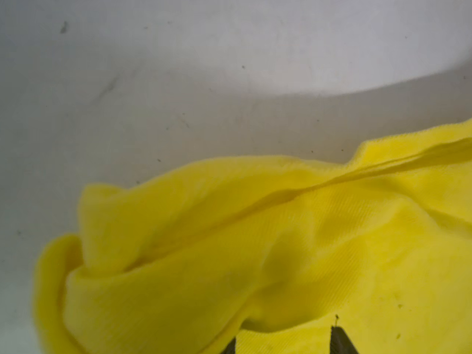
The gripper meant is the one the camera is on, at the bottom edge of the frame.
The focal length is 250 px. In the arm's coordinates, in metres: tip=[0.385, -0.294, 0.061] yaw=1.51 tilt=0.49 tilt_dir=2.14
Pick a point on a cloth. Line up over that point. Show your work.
Cloth: pixel (430, 240)
Going straight down, the gripper lands at: (250, 308)
Error right in the picture ~ 0.114 m
Error up in the picture ~ 0.015 m
Picture right, in the arm's axes = (cos(yaw), sin(yaw)) = (cos(1.51), sin(1.51)) = (0.061, 0.998)
Picture up, in the arm's axes = (-sin(yaw), cos(yaw)) = (-0.998, 0.061)
Move = error right * picture right + error up * picture up = 0.114 * (0.061, 0.998) + 0.015 * (-0.998, 0.061) = (-0.008, 0.115) m
Goal = tip + move = (0.385, -0.294) + (-0.008, 0.115) = (0.377, -0.179) m
Distance to move = sqrt((-0.008)**2 + 0.115**2) = 0.115 m
Lined up before the move (within 0.02 m)? 0.115 >= 0.02, so no
